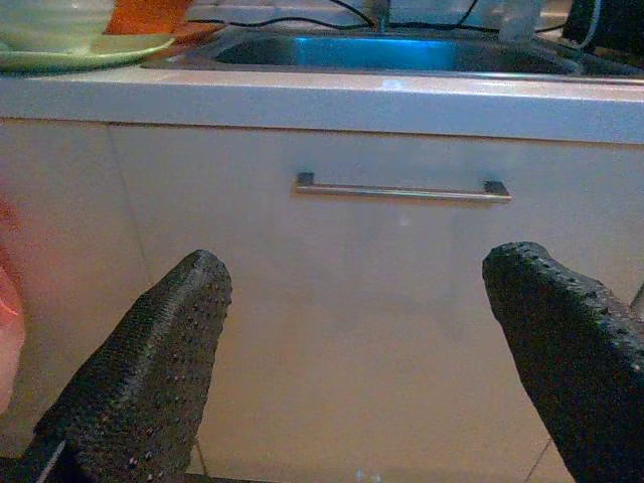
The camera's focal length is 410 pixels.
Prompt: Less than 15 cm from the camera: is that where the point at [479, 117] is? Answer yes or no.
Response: no

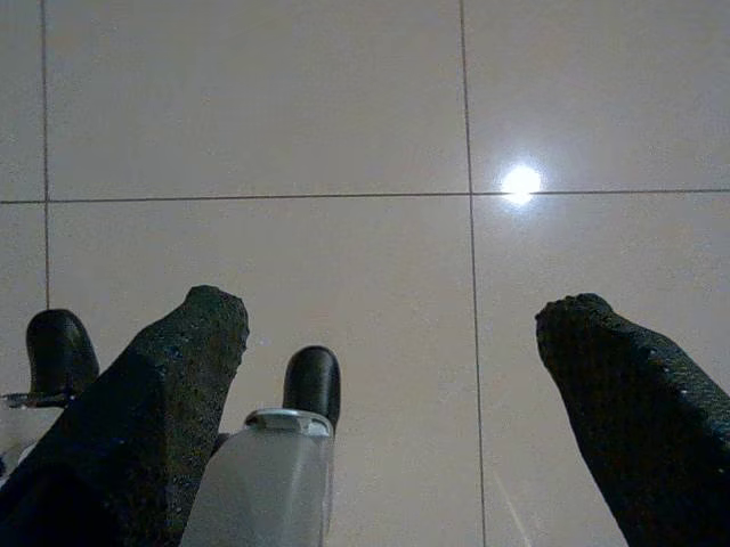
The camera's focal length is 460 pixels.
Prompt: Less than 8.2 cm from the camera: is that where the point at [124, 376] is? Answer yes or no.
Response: yes

